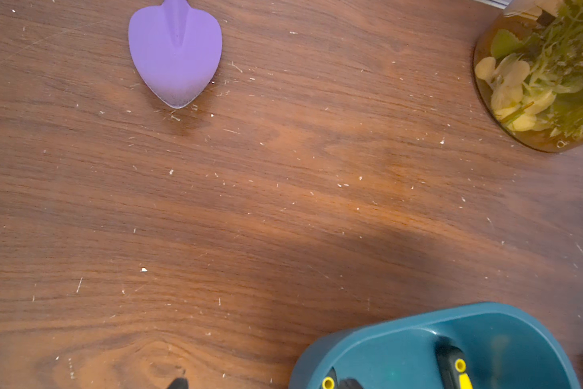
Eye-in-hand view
Operator: To point my fingers straight at the purple trowel at <175, 50>, up or down in my image?
Robot: Up.
Operator: How far does the hand need to go straight ahead to be even with the purple trowel at <175, 50> (m)?
Robot: 0.193 m.
Operator: I need to center on the purple trowel at <175, 50>. Shift left or right?
Robot: Left.
